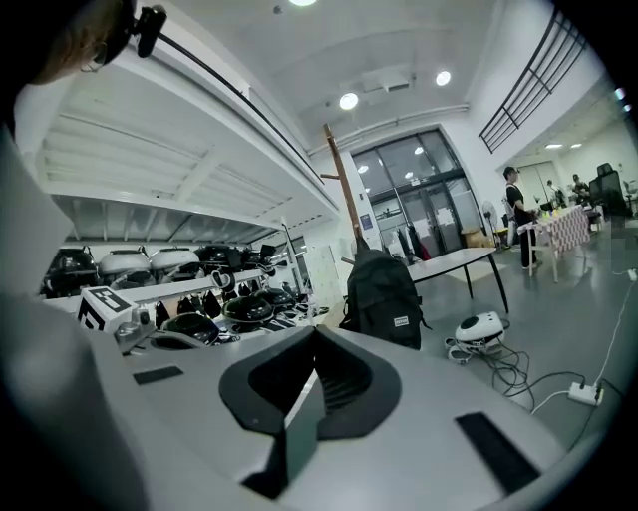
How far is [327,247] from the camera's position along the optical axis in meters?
4.59

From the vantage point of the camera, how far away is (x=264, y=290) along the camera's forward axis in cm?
140.4

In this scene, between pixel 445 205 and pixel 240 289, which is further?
pixel 445 205

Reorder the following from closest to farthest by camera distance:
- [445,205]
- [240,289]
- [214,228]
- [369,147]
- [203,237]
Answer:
[214,228], [203,237], [240,289], [445,205], [369,147]

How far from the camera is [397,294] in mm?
477

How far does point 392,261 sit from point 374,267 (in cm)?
7.1

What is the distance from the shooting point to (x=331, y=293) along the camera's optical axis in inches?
177.90

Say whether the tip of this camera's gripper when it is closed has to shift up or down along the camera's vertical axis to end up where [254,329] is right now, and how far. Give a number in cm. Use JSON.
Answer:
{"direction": "down", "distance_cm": 50.2}

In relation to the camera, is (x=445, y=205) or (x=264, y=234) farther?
(x=445, y=205)

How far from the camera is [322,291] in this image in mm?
4621

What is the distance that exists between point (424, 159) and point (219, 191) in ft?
19.99

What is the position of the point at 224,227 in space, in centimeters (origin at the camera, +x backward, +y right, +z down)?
(-110.0, -76.9, -21.0)

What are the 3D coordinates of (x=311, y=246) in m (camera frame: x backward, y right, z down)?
(-5.169, -0.274, -0.237)

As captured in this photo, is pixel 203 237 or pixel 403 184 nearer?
pixel 203 237

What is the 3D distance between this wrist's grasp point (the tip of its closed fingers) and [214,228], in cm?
127.6

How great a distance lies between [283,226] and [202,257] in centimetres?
94.1

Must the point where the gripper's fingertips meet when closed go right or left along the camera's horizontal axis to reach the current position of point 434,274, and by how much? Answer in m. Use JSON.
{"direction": "right", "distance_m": 1.005}

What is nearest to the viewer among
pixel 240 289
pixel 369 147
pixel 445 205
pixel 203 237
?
pixel 203 237

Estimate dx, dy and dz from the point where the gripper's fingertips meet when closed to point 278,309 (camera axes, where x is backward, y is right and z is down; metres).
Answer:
(-1.175, -0.359, 0.459)

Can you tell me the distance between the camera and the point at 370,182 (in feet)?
15.83

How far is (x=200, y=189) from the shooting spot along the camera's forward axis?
1820mm

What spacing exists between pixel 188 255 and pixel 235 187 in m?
1.91

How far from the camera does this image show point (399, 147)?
4.42 m

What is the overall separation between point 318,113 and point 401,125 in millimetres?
2866

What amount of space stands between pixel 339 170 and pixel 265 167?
1.57m

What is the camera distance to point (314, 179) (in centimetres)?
275.8

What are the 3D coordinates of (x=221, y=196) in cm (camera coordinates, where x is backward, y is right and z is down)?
(-222.7, -166.8, -97.0)
